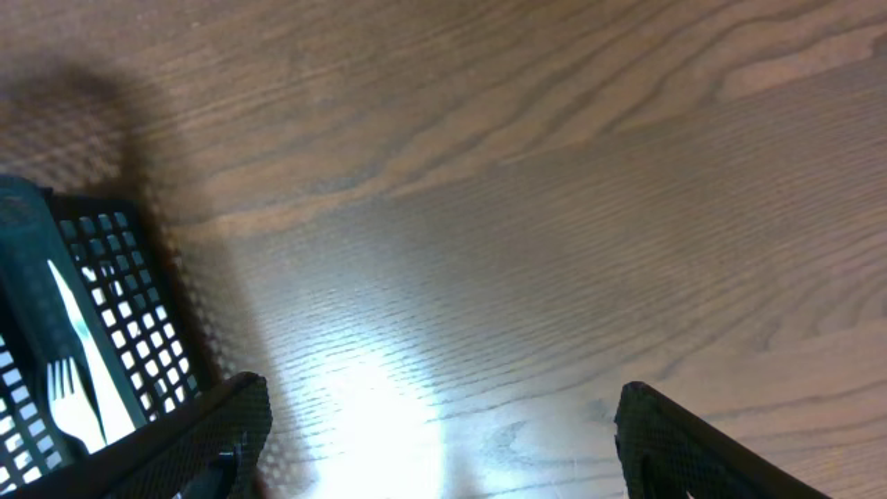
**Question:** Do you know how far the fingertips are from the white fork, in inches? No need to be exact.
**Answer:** Approx. 13 in

